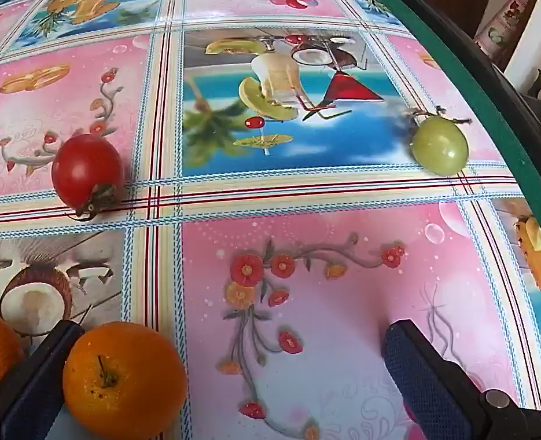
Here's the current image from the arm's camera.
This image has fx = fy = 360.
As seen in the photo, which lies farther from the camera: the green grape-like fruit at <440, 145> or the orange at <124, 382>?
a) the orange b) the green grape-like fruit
b
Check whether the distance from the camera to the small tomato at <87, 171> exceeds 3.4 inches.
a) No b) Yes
b
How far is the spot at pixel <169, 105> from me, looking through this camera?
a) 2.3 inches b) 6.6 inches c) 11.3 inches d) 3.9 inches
b
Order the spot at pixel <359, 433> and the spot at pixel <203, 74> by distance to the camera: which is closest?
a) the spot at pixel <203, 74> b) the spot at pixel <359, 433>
b
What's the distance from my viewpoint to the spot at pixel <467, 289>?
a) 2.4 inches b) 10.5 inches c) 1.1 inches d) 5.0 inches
d
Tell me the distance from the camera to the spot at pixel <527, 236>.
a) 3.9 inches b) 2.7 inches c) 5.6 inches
c
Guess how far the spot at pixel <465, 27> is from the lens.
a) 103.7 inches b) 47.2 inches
b
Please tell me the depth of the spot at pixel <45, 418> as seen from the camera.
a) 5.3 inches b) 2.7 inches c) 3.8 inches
b
